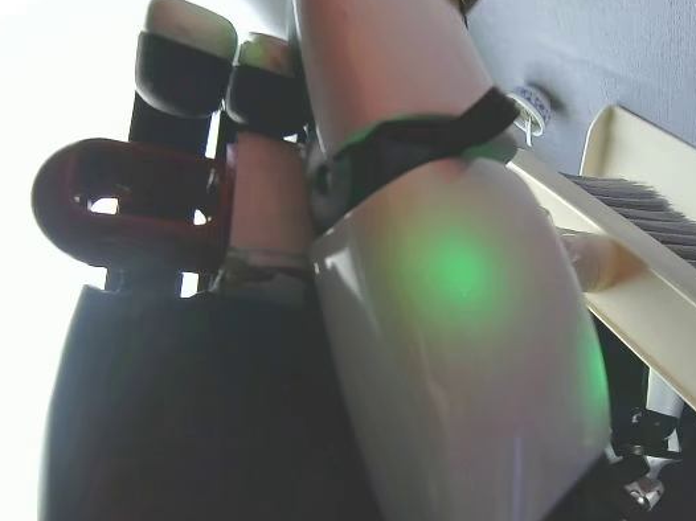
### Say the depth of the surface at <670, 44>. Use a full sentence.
From where the picture was taken, the surface at <670, 44> is about 16.7 centimetres away.

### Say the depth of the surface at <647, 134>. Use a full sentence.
From where the picture was taken, the surface at <647, 134> is about 22.3 centimetres away.

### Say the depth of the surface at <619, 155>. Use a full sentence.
From where the picture was taken, the surface at <619, 155> is about 25.0 centimetres away.

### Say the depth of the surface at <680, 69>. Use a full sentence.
From where the picture was taken, the surface at <680, 69> is about 17.2 centimetres away.

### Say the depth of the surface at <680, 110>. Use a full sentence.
From where the picture was taken, the surface at <680, 110> is about 19.1 centimetres away.

